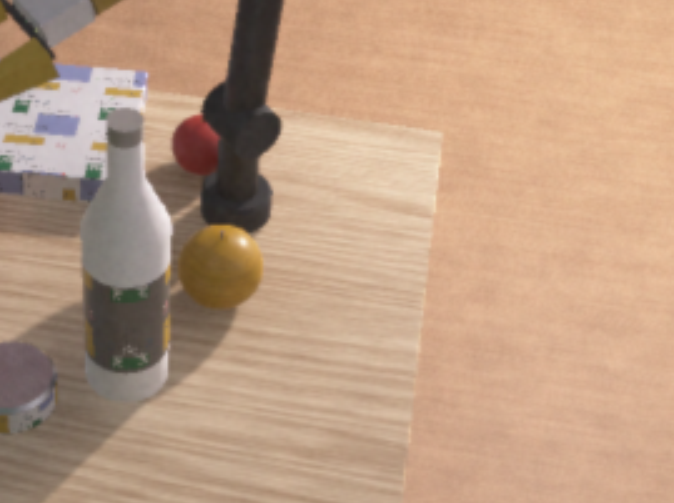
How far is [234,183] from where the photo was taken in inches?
57.82

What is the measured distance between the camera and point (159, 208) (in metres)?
1.215

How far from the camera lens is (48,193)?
1508 mm

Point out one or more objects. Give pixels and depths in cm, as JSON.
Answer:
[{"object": "can", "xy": [8, 386], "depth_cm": 128.9}, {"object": "box", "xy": [31, 136], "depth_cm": 152.9}]

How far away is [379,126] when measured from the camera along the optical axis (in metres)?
1.646

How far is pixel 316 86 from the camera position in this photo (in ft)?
9.235

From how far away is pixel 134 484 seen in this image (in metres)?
1.272

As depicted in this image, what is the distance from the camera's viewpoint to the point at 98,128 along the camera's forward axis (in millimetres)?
1547

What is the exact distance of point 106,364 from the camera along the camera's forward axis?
1.301m
